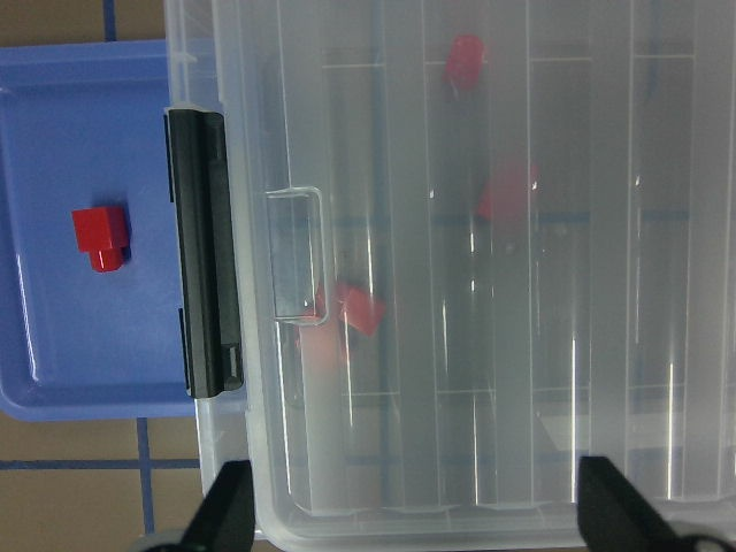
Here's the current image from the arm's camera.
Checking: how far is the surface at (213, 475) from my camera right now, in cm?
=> The depth is 34.1 cm.
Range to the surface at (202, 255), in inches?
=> About 12.8 in.
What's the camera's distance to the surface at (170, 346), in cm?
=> Maybe 51.1 cm.
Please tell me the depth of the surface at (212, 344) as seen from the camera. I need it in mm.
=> Looks like 333 mm.
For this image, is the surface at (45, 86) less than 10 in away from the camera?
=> No
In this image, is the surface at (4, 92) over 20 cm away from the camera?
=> Yes
